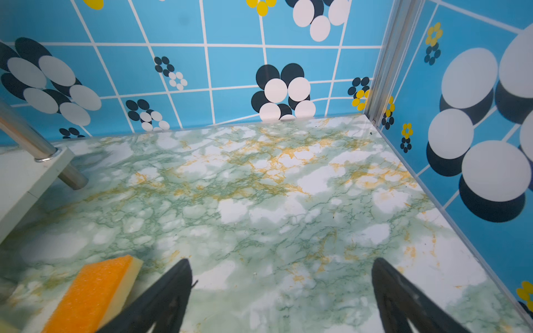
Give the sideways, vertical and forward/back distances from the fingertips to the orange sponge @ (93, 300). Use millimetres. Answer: 183 to the left; 109 down; 47 forward
